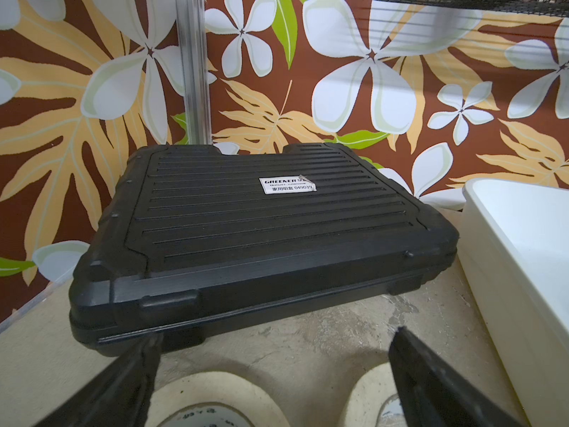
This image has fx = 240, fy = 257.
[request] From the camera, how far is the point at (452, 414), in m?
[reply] Around 0.067 meters.
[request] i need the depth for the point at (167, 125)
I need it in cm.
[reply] It's about 43.7 centimeters away.
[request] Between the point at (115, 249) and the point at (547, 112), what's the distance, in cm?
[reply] I'd say 61.4 centimeters.
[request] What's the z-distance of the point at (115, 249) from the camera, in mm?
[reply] About 184 millimeters.
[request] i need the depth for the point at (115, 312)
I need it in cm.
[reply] Roughly 16.0 centimeters.
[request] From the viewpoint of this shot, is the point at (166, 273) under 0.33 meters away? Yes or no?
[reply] Yes.
